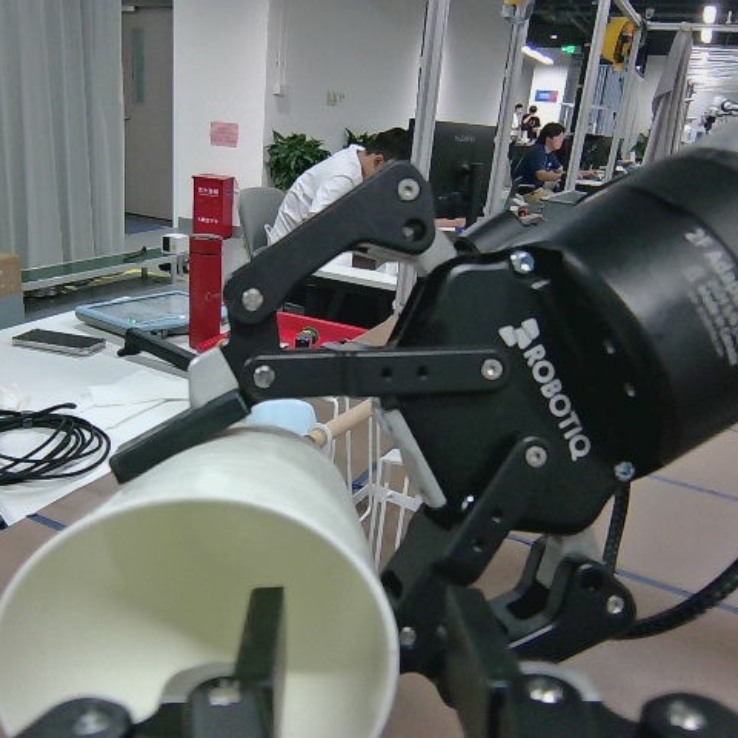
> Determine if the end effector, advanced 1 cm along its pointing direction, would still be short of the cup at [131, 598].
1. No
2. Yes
2
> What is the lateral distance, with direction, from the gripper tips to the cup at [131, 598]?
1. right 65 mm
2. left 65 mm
2
